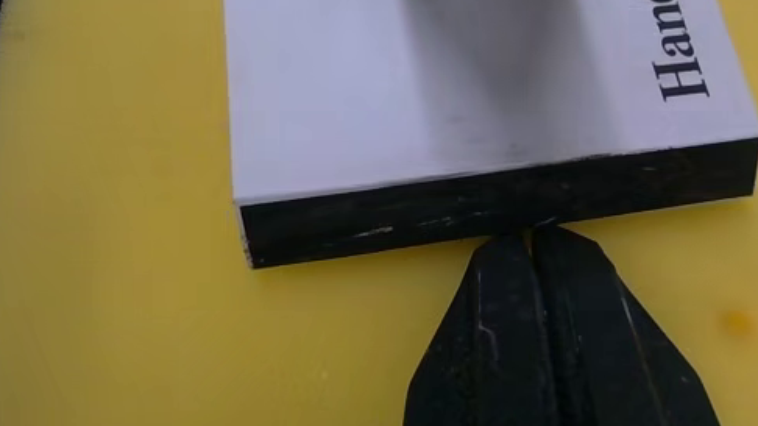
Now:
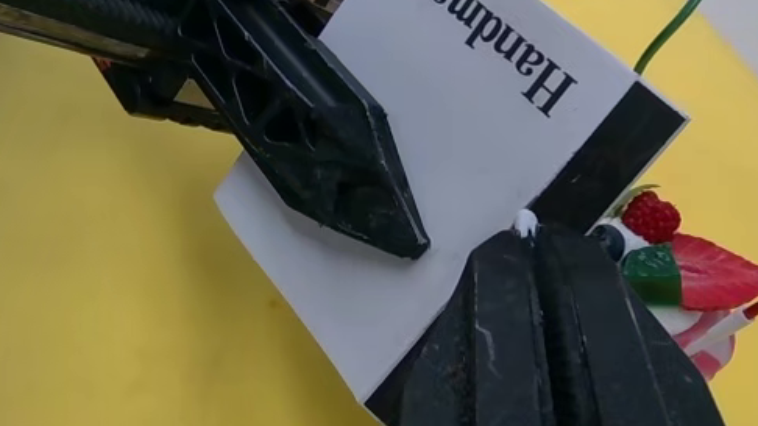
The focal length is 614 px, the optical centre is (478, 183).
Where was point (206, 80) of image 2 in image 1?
out of view
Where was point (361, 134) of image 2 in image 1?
moved
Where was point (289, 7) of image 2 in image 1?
out of view
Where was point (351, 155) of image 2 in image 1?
moved
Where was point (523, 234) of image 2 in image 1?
on the gripper
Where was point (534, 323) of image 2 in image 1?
on the gripper
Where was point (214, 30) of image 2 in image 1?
out of view
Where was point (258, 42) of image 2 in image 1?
out of view
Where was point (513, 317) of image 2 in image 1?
on the gripper
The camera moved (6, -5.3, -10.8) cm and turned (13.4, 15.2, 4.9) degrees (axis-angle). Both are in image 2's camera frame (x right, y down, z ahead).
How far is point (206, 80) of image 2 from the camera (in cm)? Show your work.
Match in image 1: out of view, so can't triangulate
Estimated depth ≈ 13.7 cm
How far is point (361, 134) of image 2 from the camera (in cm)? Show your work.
Match in image 1: it moved, so can't triangulate
Estimated depth ≈ 12.1 cm
